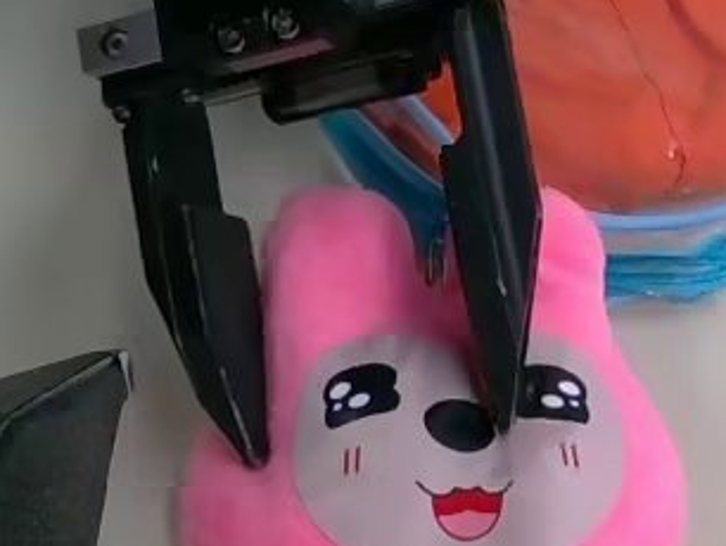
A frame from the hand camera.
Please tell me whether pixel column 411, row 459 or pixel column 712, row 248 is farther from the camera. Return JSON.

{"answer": "pixel column 712, row 248"}

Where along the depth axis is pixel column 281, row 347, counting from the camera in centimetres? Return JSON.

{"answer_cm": 19.0}

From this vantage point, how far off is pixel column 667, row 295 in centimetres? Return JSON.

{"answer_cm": 24.7}

